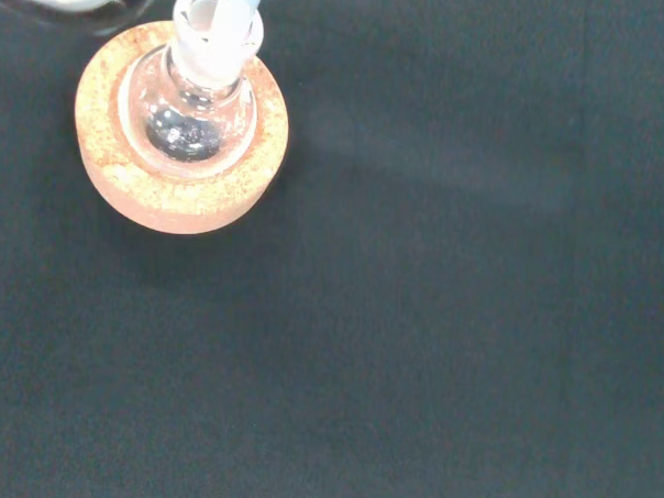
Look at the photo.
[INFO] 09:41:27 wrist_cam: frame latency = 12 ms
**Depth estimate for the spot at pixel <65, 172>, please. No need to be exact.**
The camera is 0.27 m from the spot at pixel <65, 172>.

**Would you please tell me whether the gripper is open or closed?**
I'm afraid the gripper's fingers can't be seen clearly enough in this photo to tell whether it is open or closed.

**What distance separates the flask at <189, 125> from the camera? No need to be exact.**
Roughly 0.25 m from the viewpoint.

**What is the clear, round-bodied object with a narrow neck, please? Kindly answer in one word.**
Flask

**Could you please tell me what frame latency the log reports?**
The log reports a frame latency of 12 ms.

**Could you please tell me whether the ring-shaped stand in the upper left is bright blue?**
No, the ring-shaped stand is actually a tan, cork-like brown.

